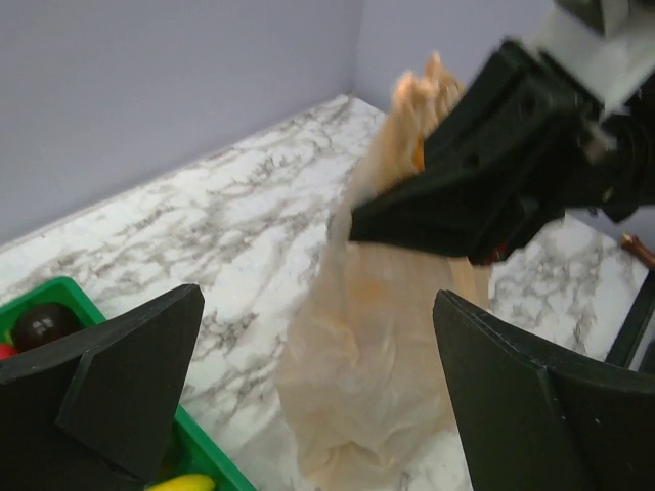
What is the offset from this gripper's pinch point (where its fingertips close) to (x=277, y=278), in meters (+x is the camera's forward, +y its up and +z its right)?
(0.435, -0.022, -0.070)

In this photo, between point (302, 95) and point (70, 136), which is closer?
point (70, 136)

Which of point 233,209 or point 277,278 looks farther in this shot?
point 233,209

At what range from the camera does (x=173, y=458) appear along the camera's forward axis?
0.396m

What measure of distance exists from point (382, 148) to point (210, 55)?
0.581 meters

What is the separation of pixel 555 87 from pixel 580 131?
0.071 feet

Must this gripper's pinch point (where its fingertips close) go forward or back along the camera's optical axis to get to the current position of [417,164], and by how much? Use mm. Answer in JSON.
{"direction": "forward", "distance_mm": 55}

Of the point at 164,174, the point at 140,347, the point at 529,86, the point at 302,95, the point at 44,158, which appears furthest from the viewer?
the point at 302,95

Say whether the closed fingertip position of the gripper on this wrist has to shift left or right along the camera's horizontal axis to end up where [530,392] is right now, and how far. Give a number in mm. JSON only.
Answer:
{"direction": "right", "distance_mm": 44}

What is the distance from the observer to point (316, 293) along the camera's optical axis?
27.7 cm

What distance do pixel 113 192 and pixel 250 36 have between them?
0.354 metres

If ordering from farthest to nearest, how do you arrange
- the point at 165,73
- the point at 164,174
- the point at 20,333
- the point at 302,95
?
the point at 302,95 > the point at 164,174 > the point at 165,73 > the point at 20,333

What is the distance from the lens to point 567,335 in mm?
567

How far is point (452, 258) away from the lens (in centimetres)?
23.1

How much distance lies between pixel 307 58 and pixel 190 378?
654 mm

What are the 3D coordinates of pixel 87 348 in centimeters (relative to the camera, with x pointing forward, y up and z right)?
(8.6, -2.1, -5.3)

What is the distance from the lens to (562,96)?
16.3 cm

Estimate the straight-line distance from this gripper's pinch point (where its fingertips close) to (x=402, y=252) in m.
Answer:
0.112

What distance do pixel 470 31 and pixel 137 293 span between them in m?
0.722

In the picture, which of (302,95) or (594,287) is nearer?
(594,287)

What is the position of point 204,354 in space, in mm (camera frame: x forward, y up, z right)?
(496, -129, -157)

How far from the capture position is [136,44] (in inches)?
21.85

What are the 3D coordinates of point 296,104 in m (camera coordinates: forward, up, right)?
(0.872, 0.318, -0.074)

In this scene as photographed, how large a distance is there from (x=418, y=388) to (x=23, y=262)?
0.565m

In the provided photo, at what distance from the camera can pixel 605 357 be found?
54.9 centimetres

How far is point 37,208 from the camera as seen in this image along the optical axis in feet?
1.930

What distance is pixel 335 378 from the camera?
0.302m
